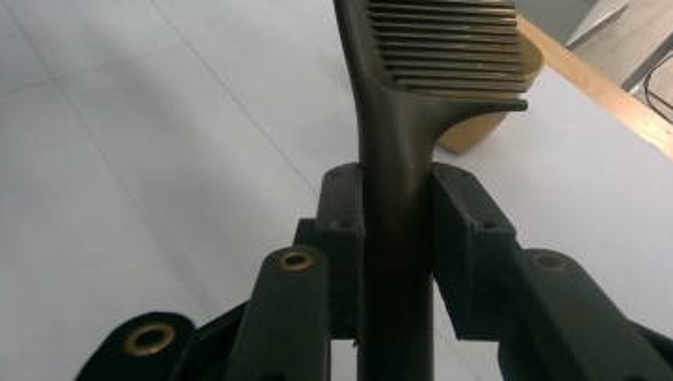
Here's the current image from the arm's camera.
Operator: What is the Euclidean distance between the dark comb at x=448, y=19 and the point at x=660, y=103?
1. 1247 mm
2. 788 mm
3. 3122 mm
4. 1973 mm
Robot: 4. 1973 mm
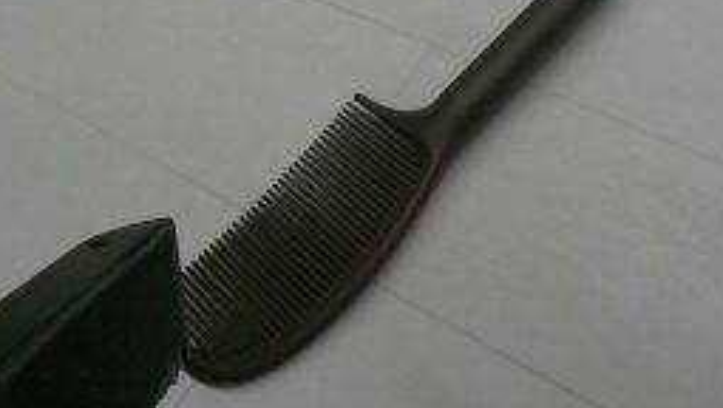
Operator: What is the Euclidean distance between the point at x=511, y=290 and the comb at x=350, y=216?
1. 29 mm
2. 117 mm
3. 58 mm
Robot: 3. 58 mm
